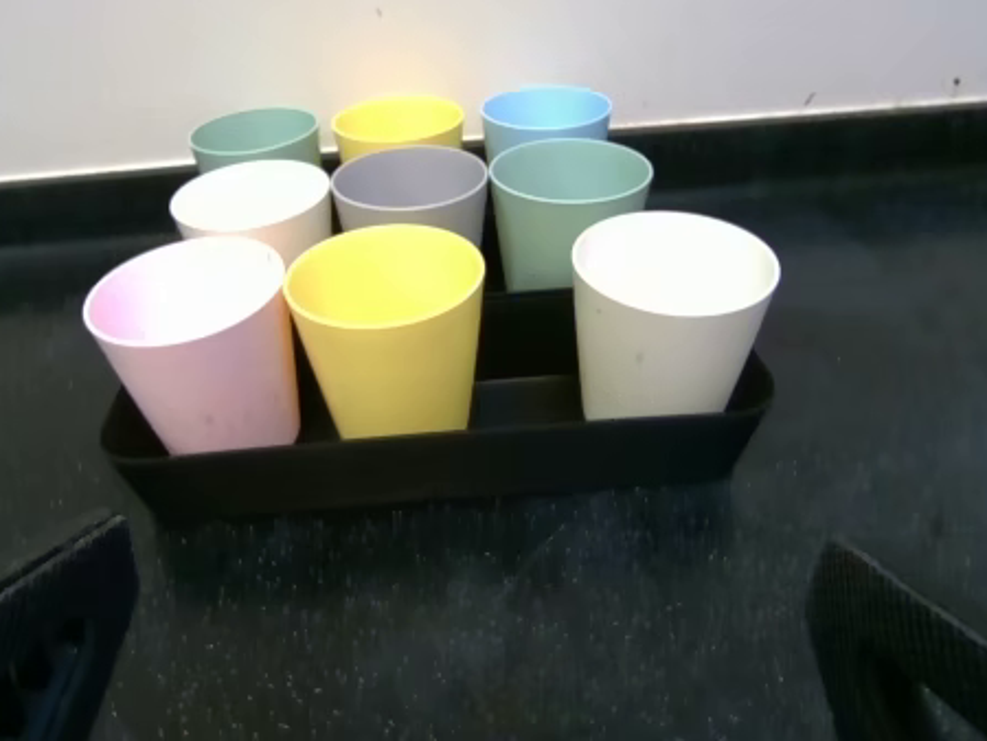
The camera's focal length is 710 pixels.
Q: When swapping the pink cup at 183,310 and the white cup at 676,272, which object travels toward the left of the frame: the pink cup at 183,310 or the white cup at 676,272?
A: The white cup
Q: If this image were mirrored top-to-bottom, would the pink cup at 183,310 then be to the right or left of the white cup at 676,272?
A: Left
